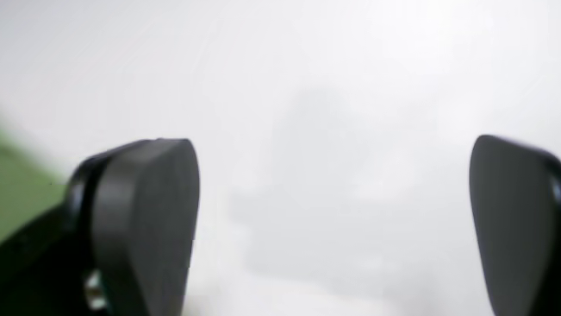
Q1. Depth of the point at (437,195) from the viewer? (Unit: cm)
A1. 17.5cm

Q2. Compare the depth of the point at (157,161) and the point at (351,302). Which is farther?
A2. the point at (351,302)

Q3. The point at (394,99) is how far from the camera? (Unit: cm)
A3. 18.4cm

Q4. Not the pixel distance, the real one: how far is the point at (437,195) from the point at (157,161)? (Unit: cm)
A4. 12.1cm

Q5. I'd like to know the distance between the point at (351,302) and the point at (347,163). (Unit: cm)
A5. 5.4cm

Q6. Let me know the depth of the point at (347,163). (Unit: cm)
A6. 18.6cm

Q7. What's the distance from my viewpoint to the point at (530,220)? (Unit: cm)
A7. 7.7cm

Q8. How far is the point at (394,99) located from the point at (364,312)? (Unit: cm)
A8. 8.3cm

